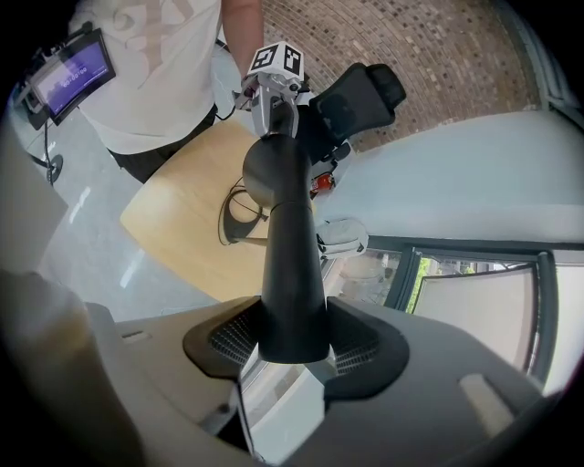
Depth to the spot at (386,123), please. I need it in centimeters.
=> 74.6 centimetres
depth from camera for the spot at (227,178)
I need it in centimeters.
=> 48.7 centimetres
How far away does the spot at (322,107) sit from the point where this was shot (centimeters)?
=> 91.3 centimetres
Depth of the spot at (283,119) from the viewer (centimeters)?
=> 24.1 centimetres
